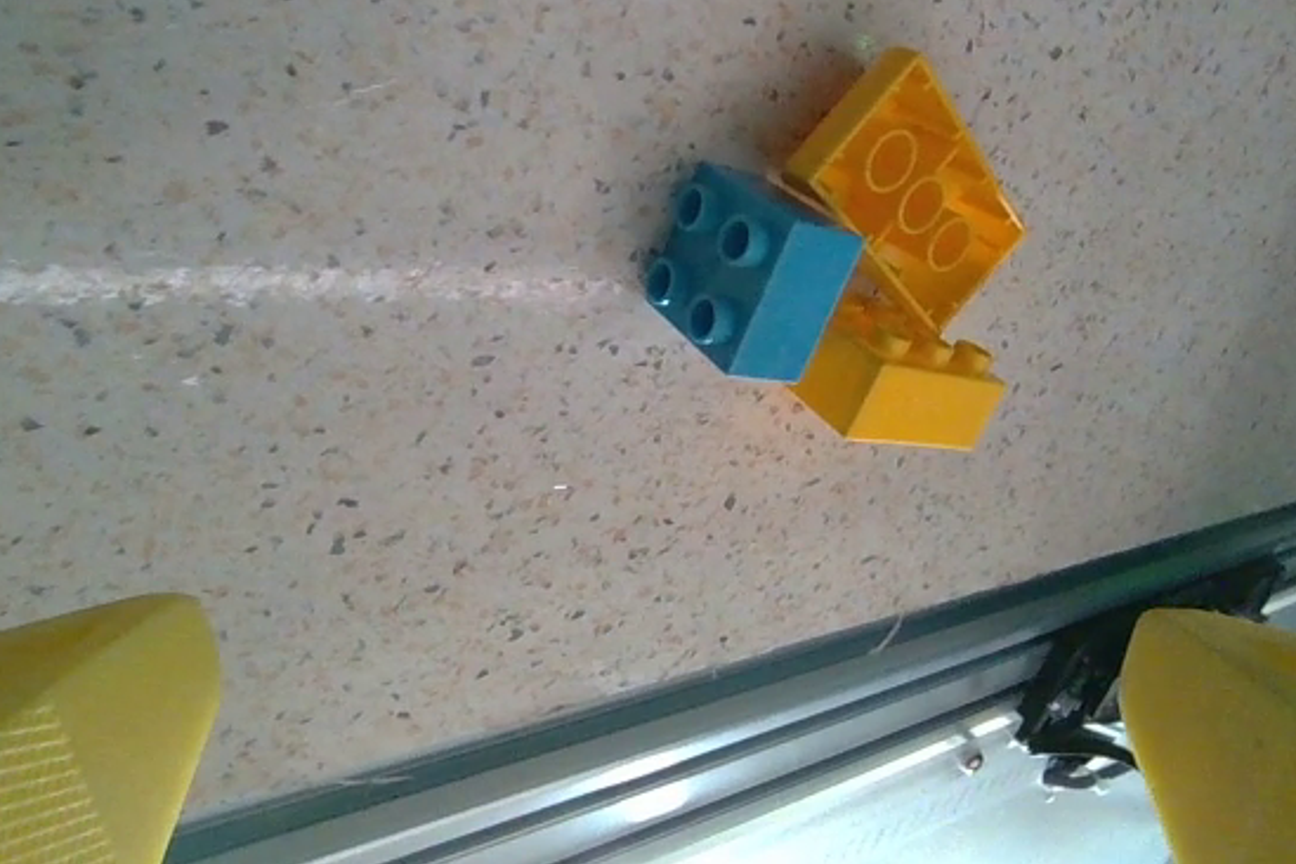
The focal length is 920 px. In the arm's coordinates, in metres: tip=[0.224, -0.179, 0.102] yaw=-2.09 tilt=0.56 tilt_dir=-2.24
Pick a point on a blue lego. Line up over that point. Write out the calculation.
Blue lego: pixel (751, 270)
Where the gripper would land: (390, 276)
Error right in the picture ~ 0.058 m
Error up in the picture ~ -0.003 m
Picture right, in the arm's axes = (cos(yaw), sin(yaw)) = (cos(-2.09), sin(-2.09)) = (-0.496, -0.868)
Picture up, in the arm's axes = (-sin(yaw), cos(yaw)) = (0.868, -0.496)
Move = error right * picture right + error up * picture up = 0.058 * (-0.496, -0.868) + (-0.003) * (0.868, -0.496) = (-0.031, -0.049) m
Goal = tip + move = (0.224, -0.179) + (-0.031, -0.049) = (0.193, -0.228) m
Length of the move = sqrt((-0.031)**2 + (-0.049)**2) = 0.058 m
Lined up before the move (within 0.02 m)? 0.058 >= 0.02, so no
